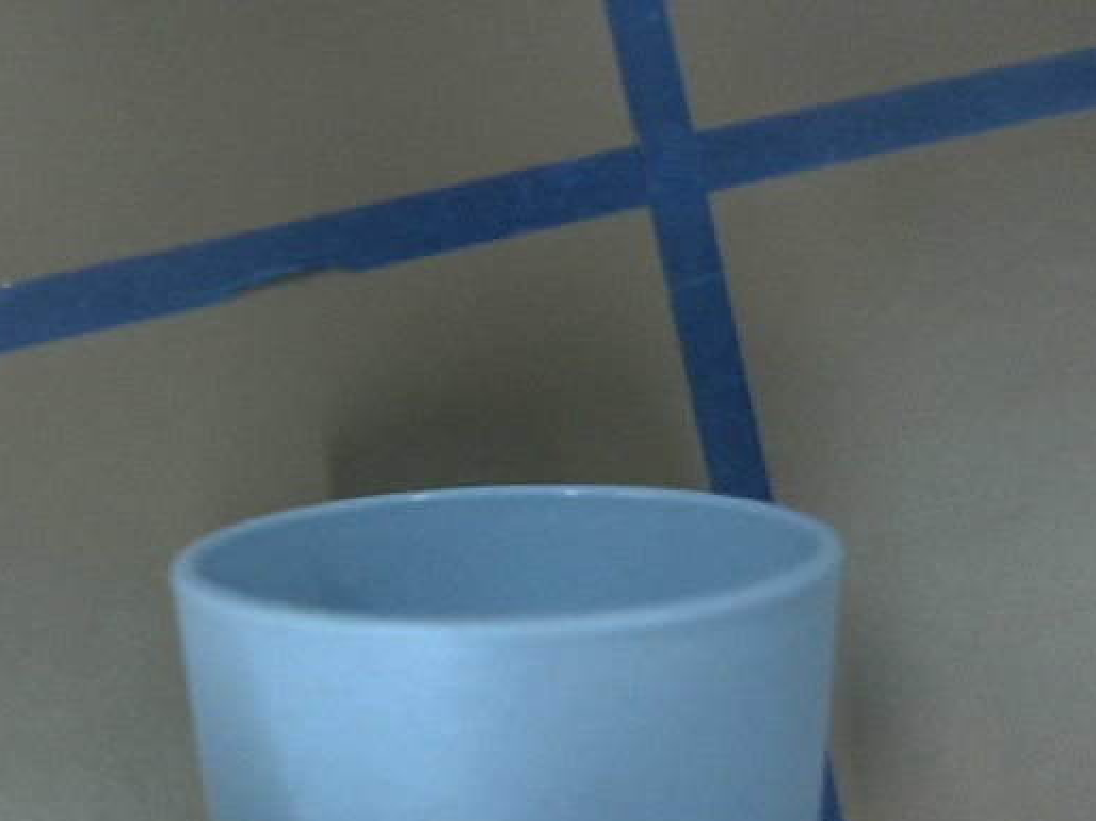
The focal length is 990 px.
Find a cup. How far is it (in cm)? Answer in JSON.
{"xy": [500, 723], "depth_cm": 9.7}
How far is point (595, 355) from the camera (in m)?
0.16
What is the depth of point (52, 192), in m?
0.15
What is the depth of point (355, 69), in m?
0.15
